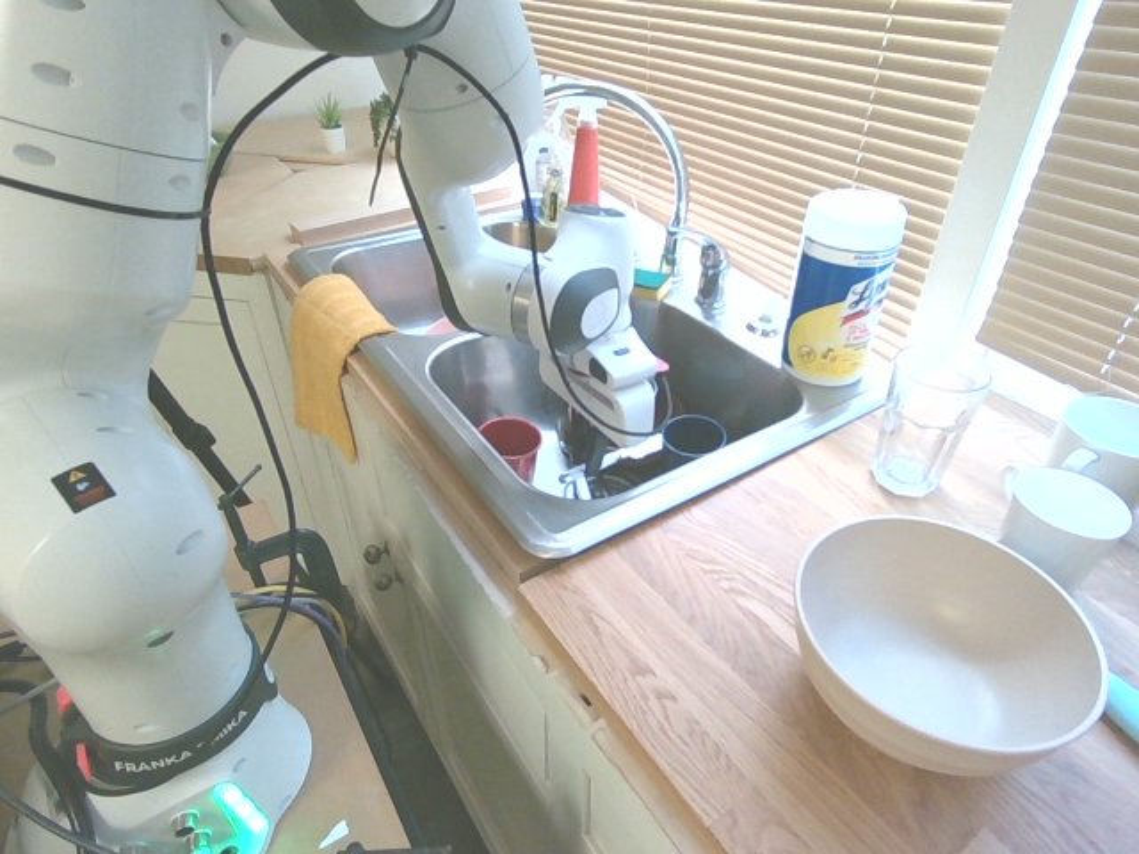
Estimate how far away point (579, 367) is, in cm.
78.8
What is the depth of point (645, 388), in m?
0.78
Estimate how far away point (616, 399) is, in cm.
76.5
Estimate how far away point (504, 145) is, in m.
0.51
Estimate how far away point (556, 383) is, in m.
0.90
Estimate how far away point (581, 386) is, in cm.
84.2
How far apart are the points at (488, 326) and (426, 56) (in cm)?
30.0
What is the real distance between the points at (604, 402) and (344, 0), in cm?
53.5
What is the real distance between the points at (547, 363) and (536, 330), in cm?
22.6
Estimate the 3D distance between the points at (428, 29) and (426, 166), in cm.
19.3
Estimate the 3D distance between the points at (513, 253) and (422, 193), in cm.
12.8
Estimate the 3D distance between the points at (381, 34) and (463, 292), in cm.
36.9
